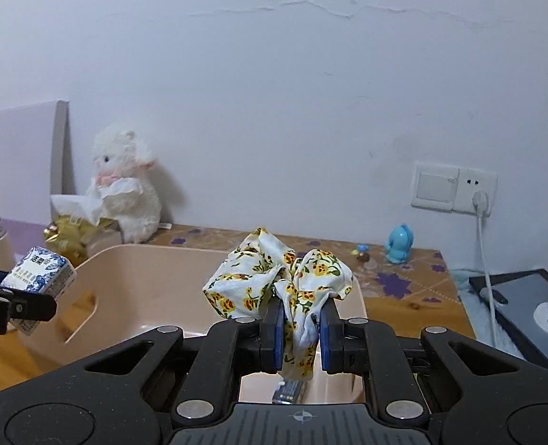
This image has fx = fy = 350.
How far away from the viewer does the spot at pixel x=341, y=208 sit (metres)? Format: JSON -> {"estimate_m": 0.684}
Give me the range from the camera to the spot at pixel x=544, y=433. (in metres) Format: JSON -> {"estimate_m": 0.039}
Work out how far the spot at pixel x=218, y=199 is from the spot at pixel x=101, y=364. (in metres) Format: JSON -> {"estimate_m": 0.666}
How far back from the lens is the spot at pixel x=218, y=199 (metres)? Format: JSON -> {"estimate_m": 0.731}
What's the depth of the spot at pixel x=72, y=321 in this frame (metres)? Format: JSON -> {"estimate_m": 0.435}
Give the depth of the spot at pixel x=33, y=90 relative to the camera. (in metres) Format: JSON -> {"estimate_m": 0.723}
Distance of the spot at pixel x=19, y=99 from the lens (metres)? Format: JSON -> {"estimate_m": 0.741}
